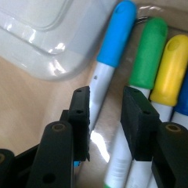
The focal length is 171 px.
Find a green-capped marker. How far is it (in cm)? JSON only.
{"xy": [148, 55], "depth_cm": 11.4}
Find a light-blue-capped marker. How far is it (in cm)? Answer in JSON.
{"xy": [115, 38], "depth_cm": 12.3}
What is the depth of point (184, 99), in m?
0.11
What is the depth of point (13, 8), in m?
0.15
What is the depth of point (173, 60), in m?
0.11
